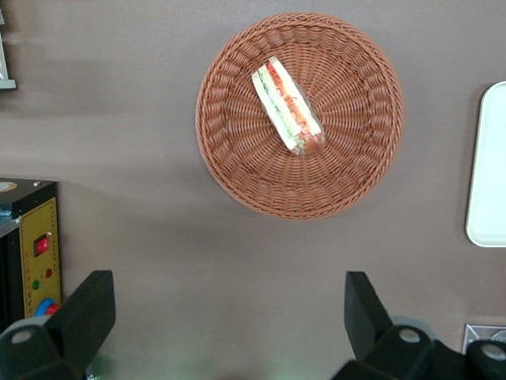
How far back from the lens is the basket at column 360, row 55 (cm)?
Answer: roughly 54.9 centimeters
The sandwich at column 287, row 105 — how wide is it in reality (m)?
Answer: roughly 0.051 meters
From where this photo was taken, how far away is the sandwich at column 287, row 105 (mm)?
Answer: roughly 509 millimeters
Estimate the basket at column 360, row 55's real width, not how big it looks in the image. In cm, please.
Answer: roughly 29.2 centimeters
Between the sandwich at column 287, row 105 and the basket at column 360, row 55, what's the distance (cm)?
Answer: roughly 13.5 centimeters
